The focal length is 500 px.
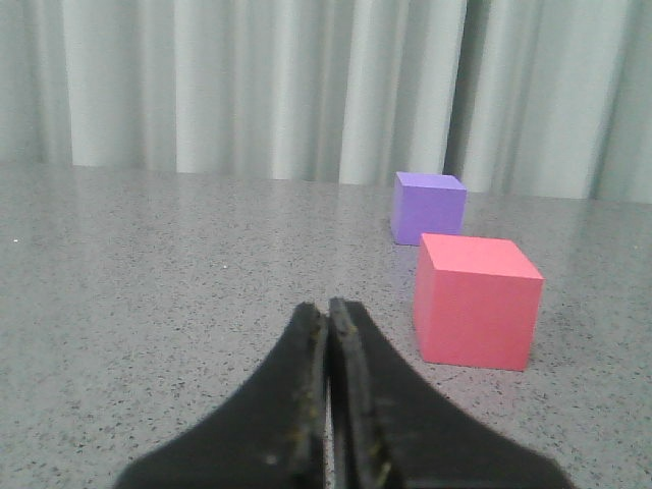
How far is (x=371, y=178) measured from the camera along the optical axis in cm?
72.0

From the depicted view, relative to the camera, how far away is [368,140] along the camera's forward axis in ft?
2.302

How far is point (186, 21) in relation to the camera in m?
0.648

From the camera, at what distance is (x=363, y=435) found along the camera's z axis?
75 millimetres

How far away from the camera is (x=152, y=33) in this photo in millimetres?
677

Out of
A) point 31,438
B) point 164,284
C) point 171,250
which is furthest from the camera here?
point 171,250

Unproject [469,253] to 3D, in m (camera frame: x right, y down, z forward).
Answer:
(0.087, 0.019, 0.306)

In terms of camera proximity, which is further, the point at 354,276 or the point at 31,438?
the point at 354,276

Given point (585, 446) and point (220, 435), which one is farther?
point (585, 446)

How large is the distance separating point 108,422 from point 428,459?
8.59 inches

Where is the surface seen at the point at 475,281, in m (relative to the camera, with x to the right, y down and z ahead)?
(0.083, 0.033, 0.280)

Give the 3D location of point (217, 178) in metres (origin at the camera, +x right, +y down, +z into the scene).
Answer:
(-0.151, -0.059, 0.689)

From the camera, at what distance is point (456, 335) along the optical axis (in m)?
0.292

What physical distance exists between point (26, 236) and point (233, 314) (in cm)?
23.5

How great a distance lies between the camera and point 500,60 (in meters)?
0.661

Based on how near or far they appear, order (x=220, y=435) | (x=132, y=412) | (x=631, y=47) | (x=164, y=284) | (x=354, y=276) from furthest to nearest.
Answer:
(x=631, y=47) > (x=354, y=276) > (x=164, y=284) > (x=132, y=412) > (x=220, y=435)

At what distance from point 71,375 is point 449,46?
579 mm

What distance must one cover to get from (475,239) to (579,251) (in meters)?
0.230

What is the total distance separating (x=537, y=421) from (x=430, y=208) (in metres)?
0.250

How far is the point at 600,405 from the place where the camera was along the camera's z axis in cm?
27.1

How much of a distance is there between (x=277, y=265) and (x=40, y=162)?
1.630 feet

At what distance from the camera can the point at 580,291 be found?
0.409 metres
